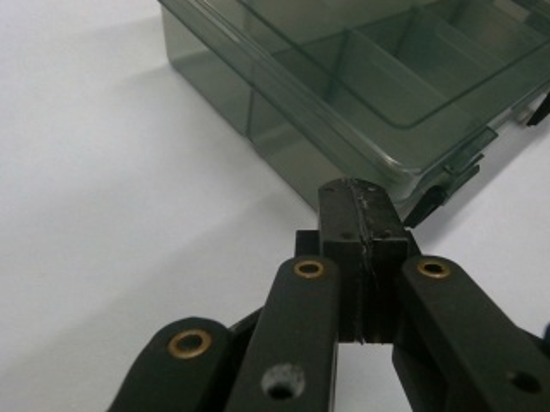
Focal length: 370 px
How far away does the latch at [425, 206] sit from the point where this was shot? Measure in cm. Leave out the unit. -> 12.9
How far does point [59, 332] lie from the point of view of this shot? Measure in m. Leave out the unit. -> 0.110
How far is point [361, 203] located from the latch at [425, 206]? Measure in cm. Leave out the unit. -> 5.6
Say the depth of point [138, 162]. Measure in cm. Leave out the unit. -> 14.7
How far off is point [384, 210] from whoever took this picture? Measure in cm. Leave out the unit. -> 8.1
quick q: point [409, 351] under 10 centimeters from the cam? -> yes
